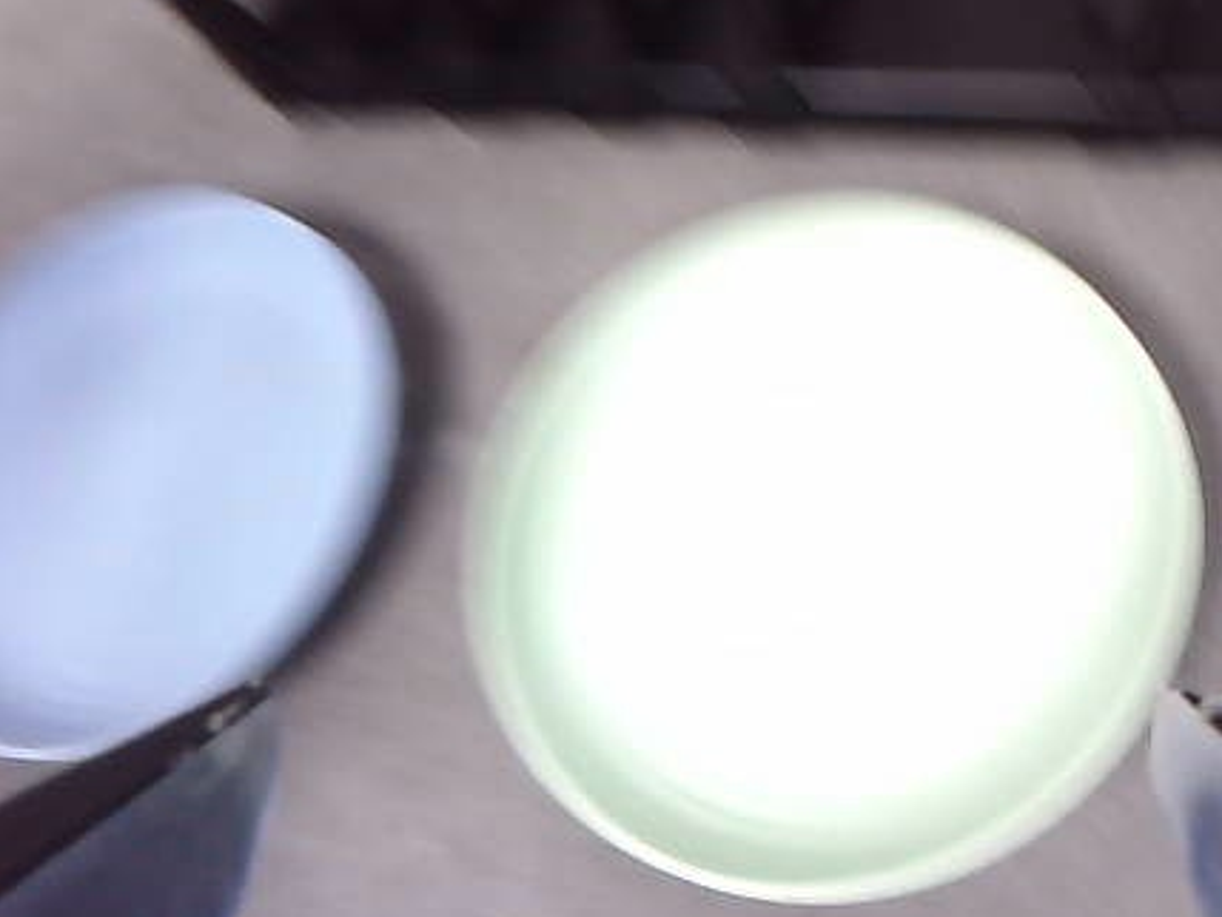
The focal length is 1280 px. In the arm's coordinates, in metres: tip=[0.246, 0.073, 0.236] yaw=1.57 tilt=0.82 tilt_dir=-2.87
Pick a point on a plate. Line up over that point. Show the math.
Plate: pixel (833, 553)
Where the gripper would land: (973, 909)
Error right in the image: about -0.034 m
Error up in the image: about 0.099 m
Image right, in the arm's axes = (cos(yaw), sin(yaw)) = (cos(1.57), sin(1.57)) = (0.001, 1.000)
Image up, in the arm's axes = (-sin(yaw), cos(yaw)) = (-1.000, 0.001)
Move = error right * image right + error up * image up = -0.034 * (0.001, 1.000) + 0.099 * (-1.000, 0.001) = (-0.099, -0.034) m
Goal = tip + move = (0.246, 0.073) + (-0.099, -0.034) = (0.147, 0.039) m
Distance to move = sqrt((-0.099)^2 + (-0.034)^2) = 0.105 m
Lined up to begin with (within 0.02 m)? 0.105 >= 0.02, so no
